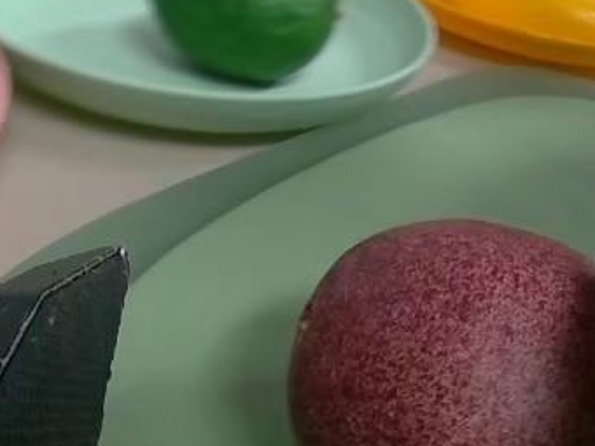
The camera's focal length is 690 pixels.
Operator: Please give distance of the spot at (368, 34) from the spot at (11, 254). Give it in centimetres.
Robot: around 19.5 cm
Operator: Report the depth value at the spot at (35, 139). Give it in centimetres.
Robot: around 21.9 cm
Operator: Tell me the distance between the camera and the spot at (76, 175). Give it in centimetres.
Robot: around 20.6 cm
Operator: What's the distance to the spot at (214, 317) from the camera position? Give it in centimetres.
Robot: around 16.3 cm
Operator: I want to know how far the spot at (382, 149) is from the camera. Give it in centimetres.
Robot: around 24.2 cm
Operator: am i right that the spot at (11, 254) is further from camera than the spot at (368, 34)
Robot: no
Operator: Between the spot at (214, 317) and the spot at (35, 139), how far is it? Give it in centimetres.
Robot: around 9.7 cm
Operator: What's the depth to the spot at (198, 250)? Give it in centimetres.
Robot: around 18.3 cm
